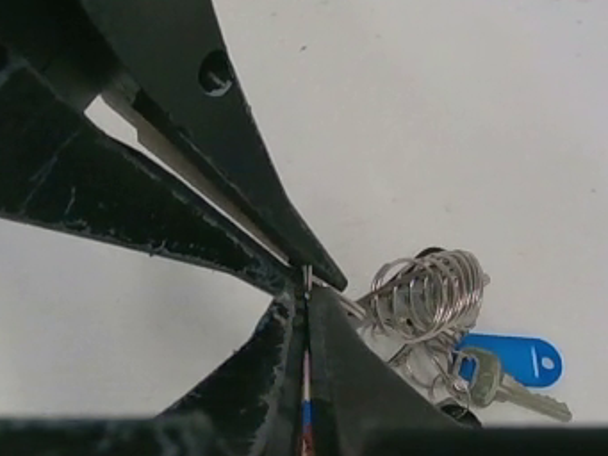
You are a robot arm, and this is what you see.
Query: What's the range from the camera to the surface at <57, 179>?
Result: Depth: 10.5 cm.
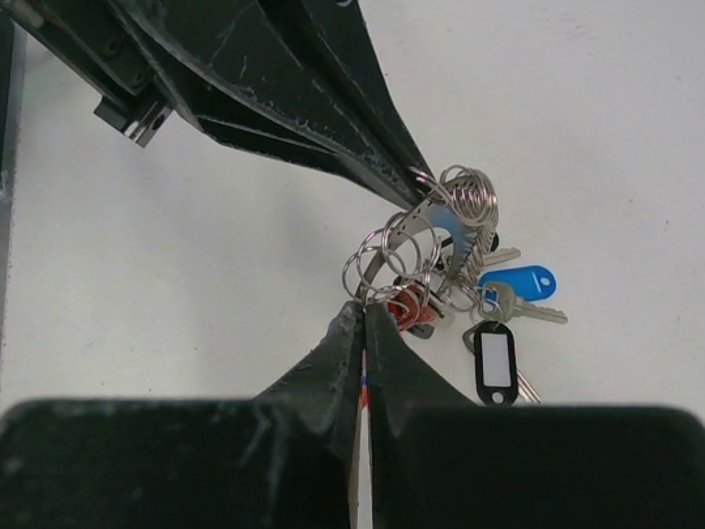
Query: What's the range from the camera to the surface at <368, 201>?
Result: Depth: 33.6 cm.
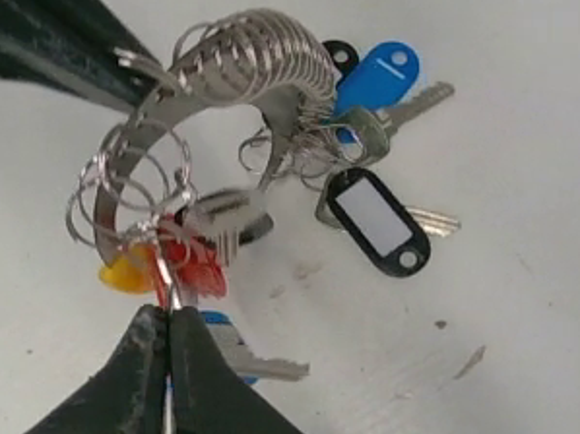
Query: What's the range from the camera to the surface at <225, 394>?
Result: Depth: 9.8 cm.
